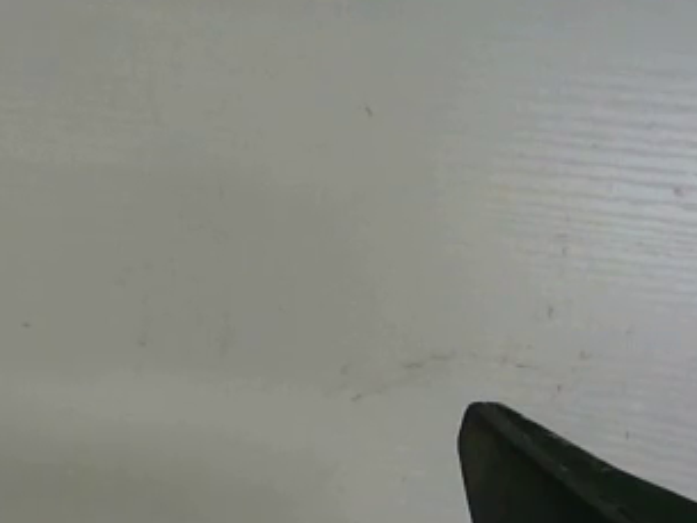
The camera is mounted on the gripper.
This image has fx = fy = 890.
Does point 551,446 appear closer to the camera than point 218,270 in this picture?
Yes
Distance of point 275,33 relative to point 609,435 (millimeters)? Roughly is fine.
Approx. 143 mm
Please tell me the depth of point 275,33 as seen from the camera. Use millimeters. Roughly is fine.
Approx. 255 mm
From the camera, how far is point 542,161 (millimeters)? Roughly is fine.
Approx. 252 mm
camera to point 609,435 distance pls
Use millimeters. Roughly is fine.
Approx. 247 mm
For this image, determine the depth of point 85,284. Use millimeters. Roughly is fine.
Approx. 249 mm
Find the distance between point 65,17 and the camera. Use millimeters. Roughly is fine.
Approx. 255 mm
